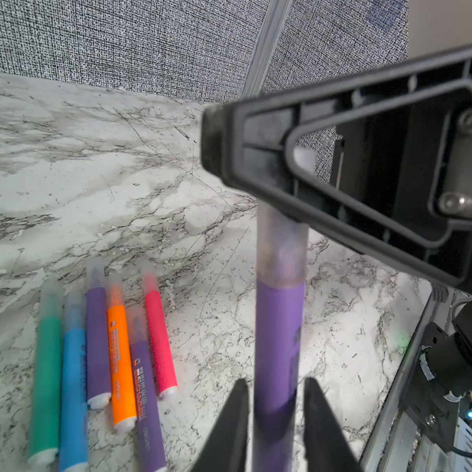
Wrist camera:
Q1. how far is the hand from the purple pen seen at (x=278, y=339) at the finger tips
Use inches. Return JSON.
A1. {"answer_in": 1.0}

